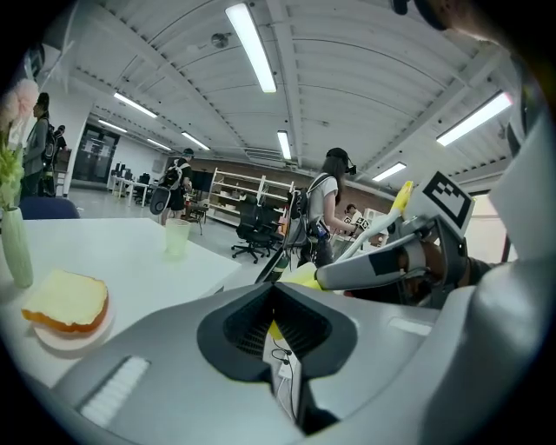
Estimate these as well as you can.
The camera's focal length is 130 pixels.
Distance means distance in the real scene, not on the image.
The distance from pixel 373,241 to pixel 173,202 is 5.384 m.
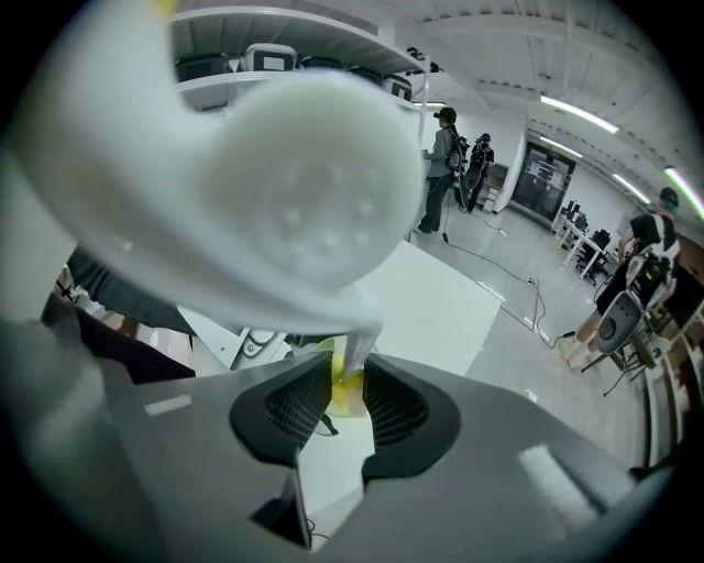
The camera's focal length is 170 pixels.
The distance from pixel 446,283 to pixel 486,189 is 4.699 m.
